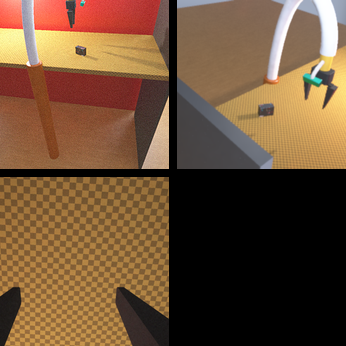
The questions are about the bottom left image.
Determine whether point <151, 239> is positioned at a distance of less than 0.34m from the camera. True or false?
true
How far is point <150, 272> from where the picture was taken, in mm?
283mm
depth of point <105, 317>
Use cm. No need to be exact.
30cm
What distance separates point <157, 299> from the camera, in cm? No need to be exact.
30cm
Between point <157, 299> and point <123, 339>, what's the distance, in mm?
91mm
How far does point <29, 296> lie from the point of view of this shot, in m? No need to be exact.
0.28m
